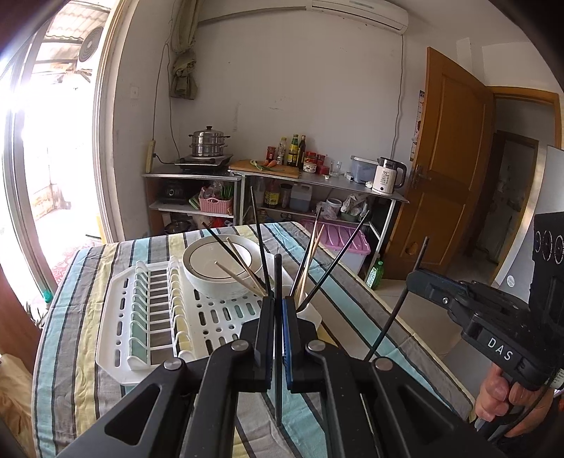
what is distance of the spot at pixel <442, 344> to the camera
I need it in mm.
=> I'd estimate 1116 mm.
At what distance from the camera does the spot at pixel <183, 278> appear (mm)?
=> The depth is 433 mm.
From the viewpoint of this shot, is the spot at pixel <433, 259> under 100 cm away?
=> No.
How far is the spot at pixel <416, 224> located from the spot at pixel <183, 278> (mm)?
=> Looks like 1641 mm.
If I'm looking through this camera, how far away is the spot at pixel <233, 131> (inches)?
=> Close to 61.1 in.
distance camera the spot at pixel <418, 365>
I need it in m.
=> Roughly 0.296 m from the viewpoint.
